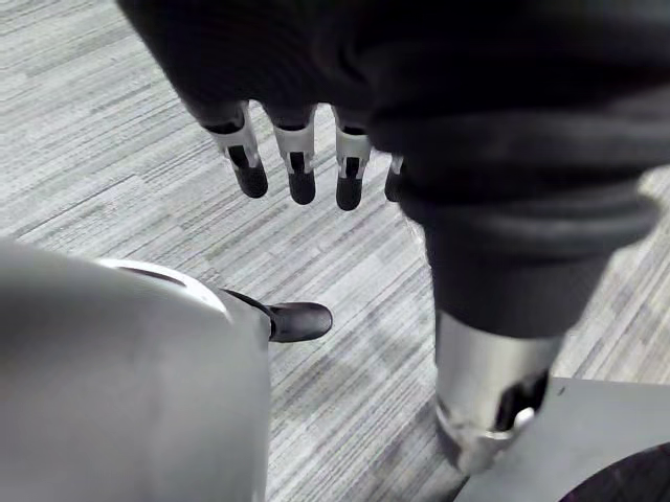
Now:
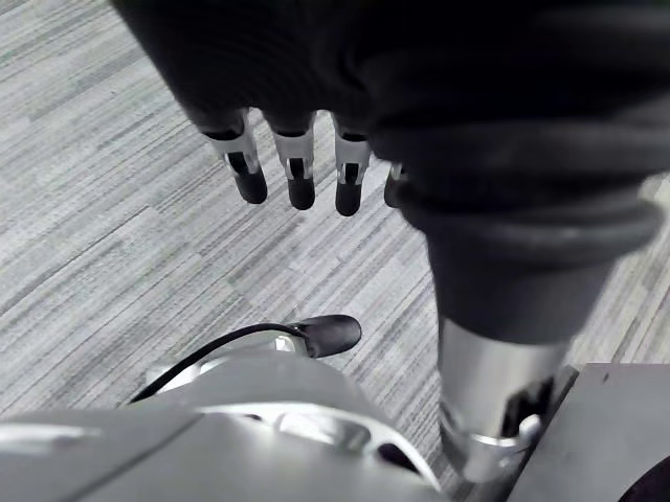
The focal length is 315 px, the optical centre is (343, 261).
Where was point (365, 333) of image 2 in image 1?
[336, 323]
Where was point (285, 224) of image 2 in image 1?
[269, 208]
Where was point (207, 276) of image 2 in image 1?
[186, 250]
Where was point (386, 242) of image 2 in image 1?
[368, 238]
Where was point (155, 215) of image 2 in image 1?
[140, 184]
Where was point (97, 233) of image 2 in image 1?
[80, 195]
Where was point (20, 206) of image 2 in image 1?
[6, 160]
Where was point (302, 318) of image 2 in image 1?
[275, 302]
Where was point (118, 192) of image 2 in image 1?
[106, 157]
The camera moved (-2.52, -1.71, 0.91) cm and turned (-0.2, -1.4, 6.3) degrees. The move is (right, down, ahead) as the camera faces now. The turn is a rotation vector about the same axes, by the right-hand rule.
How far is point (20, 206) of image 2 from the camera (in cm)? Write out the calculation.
Same point in image 1: (6, 160)
Lens distortion: small
Corrected for the turn = (6, 160) rotated by (0.2, 1.4, -6.3) degrees = (13, 198)
Shift in y = 198 - 206 = -8 px, too small to triangulate
Depth ≈ 51.8 cm
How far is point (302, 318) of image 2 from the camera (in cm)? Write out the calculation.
Same point in image 1: (275, 302)
Lens distortion: small
Corrected for the turn = (275, 302) rotated by (0.2, 1.4, -6.3) degrees = (288, 307)
Shift in x = 288 - 302 = -14 px
Pixels from centre = 288 - 343 = -55 px
Depth = (focal length · move right - pixels from centre · move ahead) / shift = (315 · (-2.52) - (-55) · 0.91) / (-14) = (-793.8 - (-50.05)) / (-14) = -743.75 / (-14) = 53.1 cm
